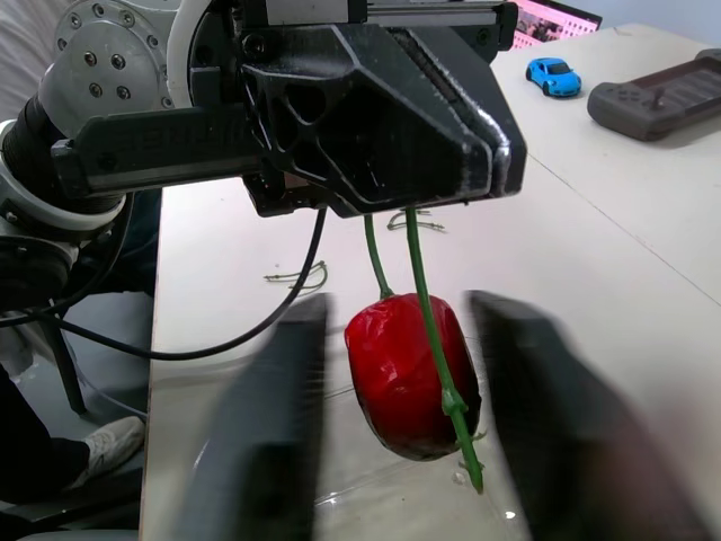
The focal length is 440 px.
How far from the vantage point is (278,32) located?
3.39 inches

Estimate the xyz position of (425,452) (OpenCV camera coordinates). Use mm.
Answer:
(12, 33, 80)

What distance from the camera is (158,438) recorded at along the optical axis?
0.273 metres

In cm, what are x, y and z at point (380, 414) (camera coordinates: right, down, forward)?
(0.3, 2.4, 7.3)

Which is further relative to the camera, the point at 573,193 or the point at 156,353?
the point at 573,193

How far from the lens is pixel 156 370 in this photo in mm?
311

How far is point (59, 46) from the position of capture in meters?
0.182

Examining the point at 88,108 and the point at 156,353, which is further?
the point at 156,353

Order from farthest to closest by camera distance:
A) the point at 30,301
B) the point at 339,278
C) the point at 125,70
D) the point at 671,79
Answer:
the point at 671,79, the point at 339,278, the point at 30,301, the point at 125,70

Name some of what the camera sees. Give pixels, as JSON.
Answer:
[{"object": "green stem", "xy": [421, 282]}]

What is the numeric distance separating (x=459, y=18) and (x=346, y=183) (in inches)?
2.68

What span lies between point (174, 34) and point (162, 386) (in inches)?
9.60

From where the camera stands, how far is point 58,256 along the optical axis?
0.251 meters

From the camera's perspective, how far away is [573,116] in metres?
0.514

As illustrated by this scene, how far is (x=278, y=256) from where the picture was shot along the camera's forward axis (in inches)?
15.09

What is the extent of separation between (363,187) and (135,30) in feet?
0.541

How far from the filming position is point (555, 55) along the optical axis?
25.78 inches
